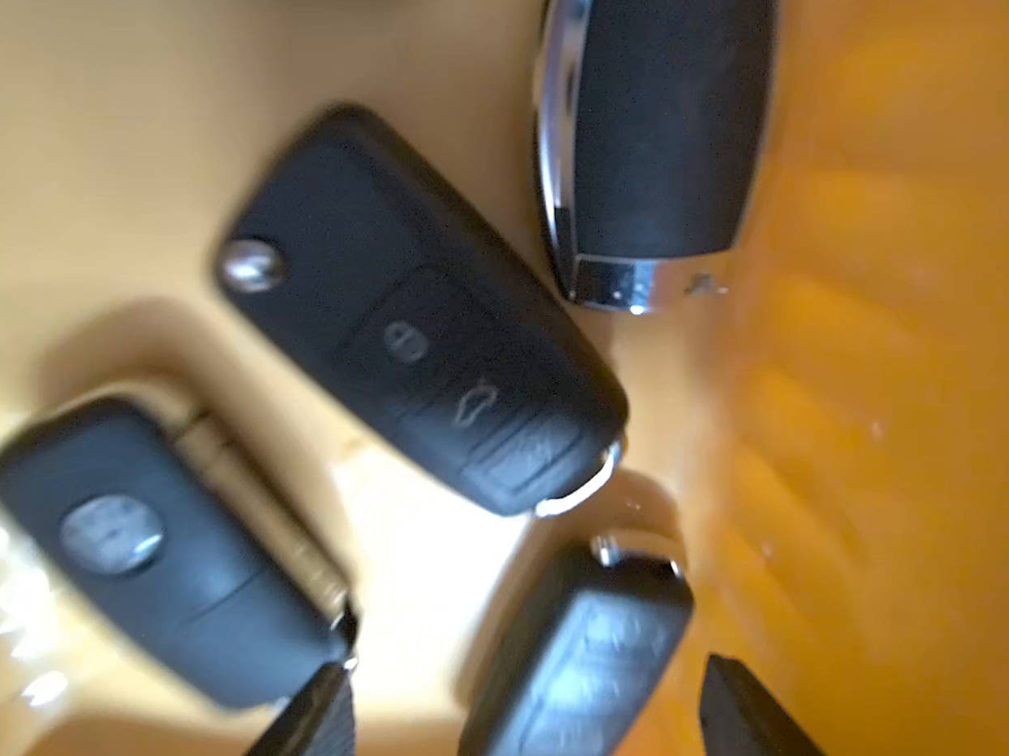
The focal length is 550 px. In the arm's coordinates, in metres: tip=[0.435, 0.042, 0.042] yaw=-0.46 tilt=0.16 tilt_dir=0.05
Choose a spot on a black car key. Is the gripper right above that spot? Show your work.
Black car key: pixel (574, 678)
Spot straight below the gripper: (501, 566)
Error right in the image ≈ 0.014 m
Error up in the image ≈ -0.019 m
Image right, in the arm's axes = (cos(yaw), sin(yaw)) = (cos(-0.46), sin(-0.46)) = (0.896, -0.444)
Image up, in the arm's axes = (-sin(yaw), cos(yaw)) = (0.444, 0.896)
Move = error right × image right + error up × image up = 0.014 × (0.896, -0.444) + (-0.019) × (0.444, 0.896) = (0.004, -0.023) m
Target = tip + move = (0.435, 0.042) + (0.004, -0.023) = (0.439, 0.019) m
Distance to move = √(0.004² + (-0.023)²) = 0.023 m
Lined up (within 0.02 m)? 0.023 ≥ 0.02, so no
